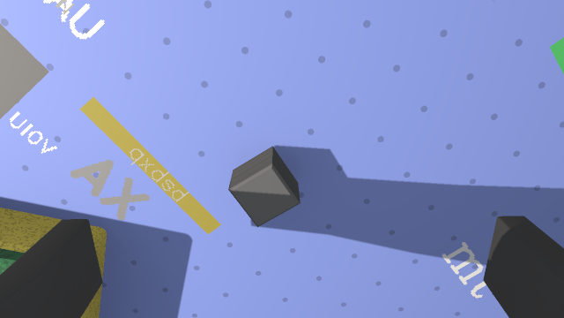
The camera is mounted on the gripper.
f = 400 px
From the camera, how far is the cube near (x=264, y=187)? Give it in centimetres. That's 12.6 centimetres.
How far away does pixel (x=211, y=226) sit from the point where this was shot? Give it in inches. Estimated at 5.9 inches.
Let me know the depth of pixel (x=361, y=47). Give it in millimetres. That's 126 millimetres.
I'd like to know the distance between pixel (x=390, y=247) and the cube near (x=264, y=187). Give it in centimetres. Around 6.1 centimetres.
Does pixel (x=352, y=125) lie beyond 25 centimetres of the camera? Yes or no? No
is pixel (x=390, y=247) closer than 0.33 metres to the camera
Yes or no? Yes
